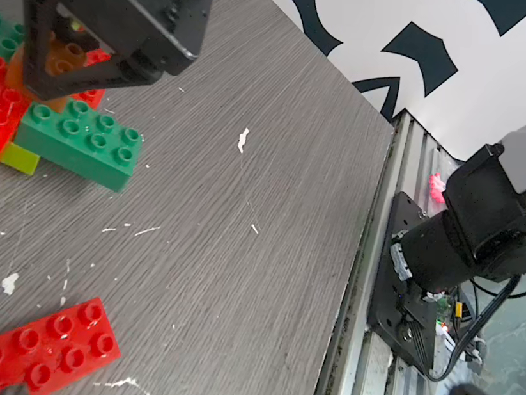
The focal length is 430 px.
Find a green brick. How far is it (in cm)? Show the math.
Location: (77, 139)
Edge pixels: (25, 112), (136, 165)
Size in the image = √((136 - 25)² + (165 - 112)²) = 123 px
Real size ≈ 6.6 cm
Depth = focal length × real size / size in the image = 430 × 6.6 / 123 = 23.1 cm
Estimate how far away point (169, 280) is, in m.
0.285
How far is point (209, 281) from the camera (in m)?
0.304
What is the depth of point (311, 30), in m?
0.703
